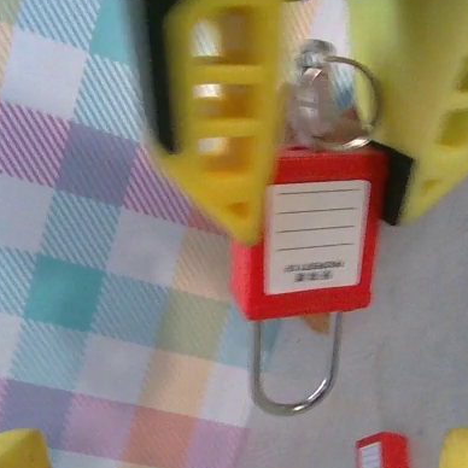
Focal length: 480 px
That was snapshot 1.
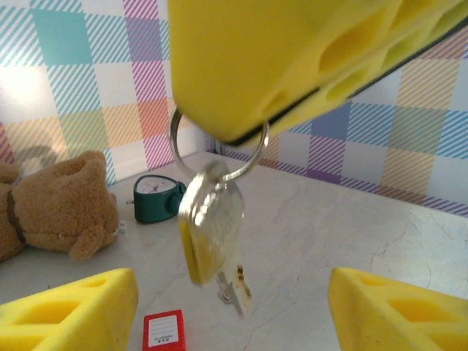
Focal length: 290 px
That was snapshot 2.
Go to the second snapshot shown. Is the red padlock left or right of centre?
left
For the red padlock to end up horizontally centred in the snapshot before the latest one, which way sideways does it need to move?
left
